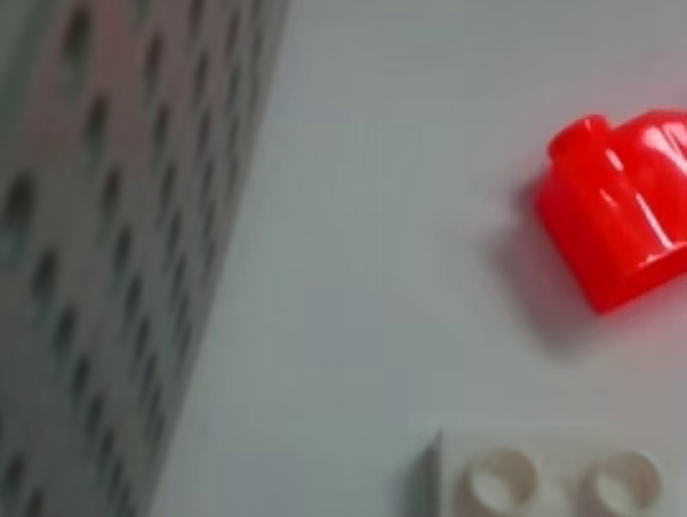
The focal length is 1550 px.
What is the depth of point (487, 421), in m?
0.209
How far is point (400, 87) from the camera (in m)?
0.220
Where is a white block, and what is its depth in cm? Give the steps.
Pixel: (578, 505)
Opposite edges: (433, 504), (678, 504)
Span in pixels = 678 - 433 = 245 px
Actual span: about 3.1 cm
Depth = focal length * actual span / span in pixels = 1550 * 3.1 / 245 = 19.6 cm
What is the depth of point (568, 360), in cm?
21.3
